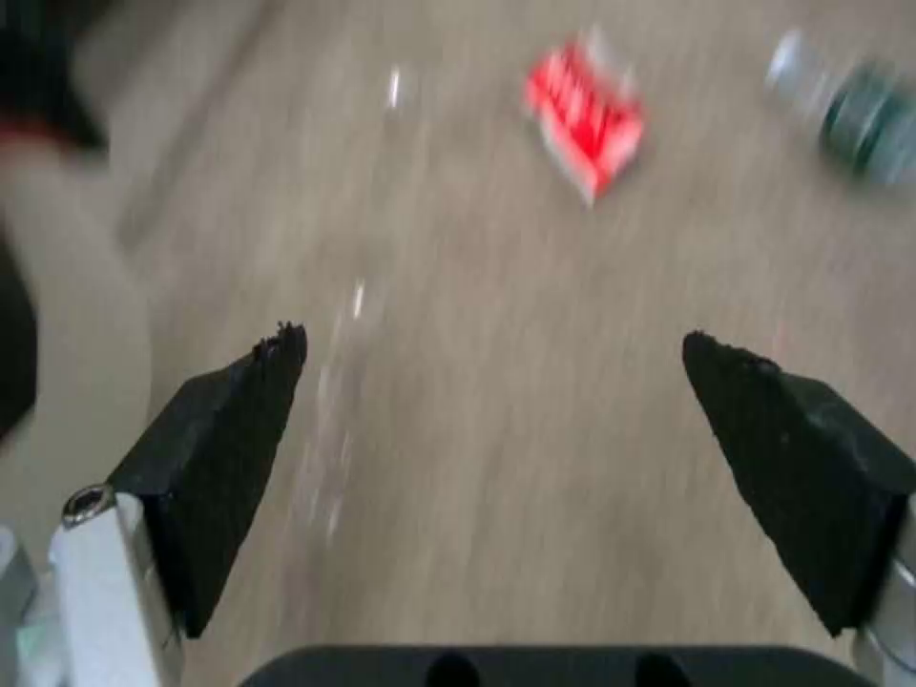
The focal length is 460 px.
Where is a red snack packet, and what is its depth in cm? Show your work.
Pixel: (584, 119)
Opposite edges: (540, 61), (625, 167)
Apparent size = √((625 - 540)² + (167 - 61)²) = 136 px
Actual size ≈ 15.4 cm
Depth = focal length × actual size / apparent size = 460 × 15.4 / 136 = 52.1 cm
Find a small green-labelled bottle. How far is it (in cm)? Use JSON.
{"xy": [854, 124], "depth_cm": 42.7}
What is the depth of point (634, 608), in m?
0.318
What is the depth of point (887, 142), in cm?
41.3
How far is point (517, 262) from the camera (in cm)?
47.3
